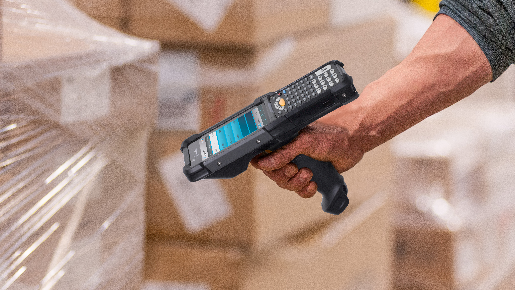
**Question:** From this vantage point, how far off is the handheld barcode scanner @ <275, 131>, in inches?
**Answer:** Roughly 35.8 in.

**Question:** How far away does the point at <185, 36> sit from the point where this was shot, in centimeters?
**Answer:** Roughly 122.8 cm.

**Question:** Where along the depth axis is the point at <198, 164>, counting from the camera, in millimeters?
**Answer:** Roughly 931 mm.

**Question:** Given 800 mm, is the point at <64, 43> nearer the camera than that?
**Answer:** No.

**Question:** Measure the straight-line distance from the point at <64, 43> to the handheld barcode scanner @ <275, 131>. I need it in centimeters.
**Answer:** Roughly 29.8 cm.

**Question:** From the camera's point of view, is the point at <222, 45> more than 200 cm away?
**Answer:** No.

